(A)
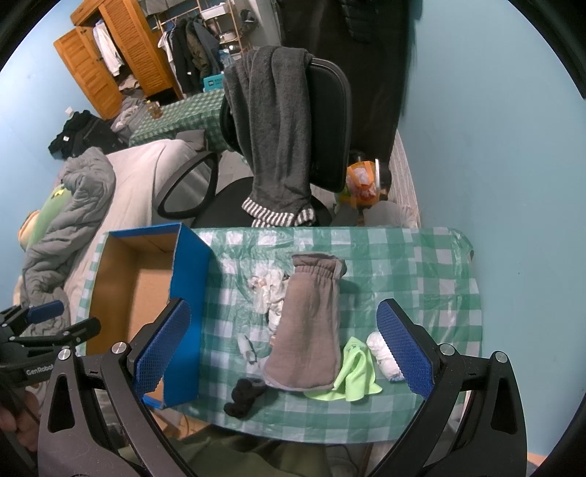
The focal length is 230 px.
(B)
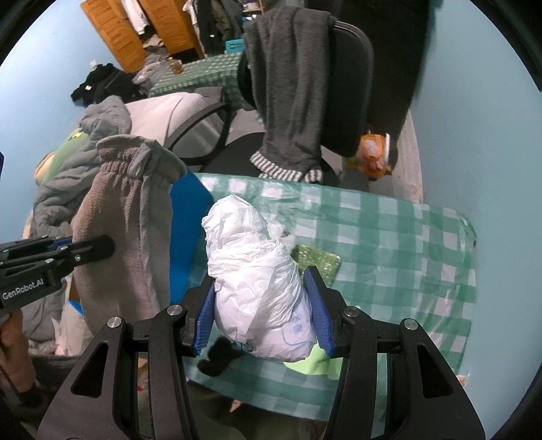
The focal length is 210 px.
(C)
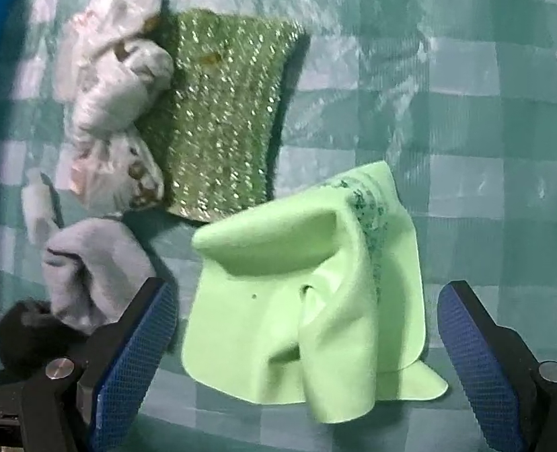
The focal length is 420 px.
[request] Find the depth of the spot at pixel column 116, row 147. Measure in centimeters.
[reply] About 17.9 cm
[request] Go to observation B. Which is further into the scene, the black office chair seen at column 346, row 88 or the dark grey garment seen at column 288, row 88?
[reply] The dark grey garment
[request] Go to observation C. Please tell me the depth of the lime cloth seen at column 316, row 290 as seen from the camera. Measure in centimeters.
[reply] About 16.3 cm
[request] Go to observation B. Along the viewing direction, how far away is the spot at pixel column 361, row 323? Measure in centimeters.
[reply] About 6.5 cm
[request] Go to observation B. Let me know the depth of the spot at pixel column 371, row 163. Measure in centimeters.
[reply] About 76.5 cm
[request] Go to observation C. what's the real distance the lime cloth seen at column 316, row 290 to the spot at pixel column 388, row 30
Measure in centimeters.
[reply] About 13.1 cm
